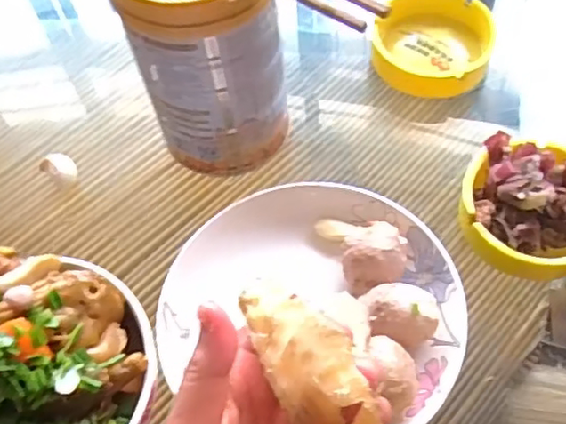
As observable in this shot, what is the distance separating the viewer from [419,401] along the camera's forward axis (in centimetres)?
34.8

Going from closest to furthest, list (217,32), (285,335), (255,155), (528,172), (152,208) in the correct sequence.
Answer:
1. (285,335)
2. (217,32)
3. (528,172)
4. (255,155)
5. (152,208)

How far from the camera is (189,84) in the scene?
0.40 meters

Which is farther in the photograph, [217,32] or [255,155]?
[255,155]

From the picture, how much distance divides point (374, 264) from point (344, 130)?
23.1 centimetres

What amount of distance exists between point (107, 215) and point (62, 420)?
26.8cm

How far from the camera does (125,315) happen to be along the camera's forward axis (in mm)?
340

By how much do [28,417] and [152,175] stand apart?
297 mm

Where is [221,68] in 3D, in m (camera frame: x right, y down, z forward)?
(-0.036, -0.086, 0.381)

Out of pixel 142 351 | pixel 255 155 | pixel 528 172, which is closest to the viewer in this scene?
pixel 142 351

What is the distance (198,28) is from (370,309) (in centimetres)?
18.9

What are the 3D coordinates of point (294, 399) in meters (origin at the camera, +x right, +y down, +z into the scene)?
(0.005, 0.074, 0.239)

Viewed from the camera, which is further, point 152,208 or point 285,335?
point 152,208

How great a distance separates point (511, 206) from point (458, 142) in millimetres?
157

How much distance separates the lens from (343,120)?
1.929ft

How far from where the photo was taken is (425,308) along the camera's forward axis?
0.35 m

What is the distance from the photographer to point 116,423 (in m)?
0.32

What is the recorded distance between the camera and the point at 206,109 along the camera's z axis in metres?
0.41

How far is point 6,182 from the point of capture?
0.59m

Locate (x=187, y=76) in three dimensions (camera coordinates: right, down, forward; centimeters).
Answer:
(-5.9, -8.4, 39.5)

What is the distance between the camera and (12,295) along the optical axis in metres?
0.31

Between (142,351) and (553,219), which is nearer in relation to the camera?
(142,351)

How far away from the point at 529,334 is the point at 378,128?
232 millimetres
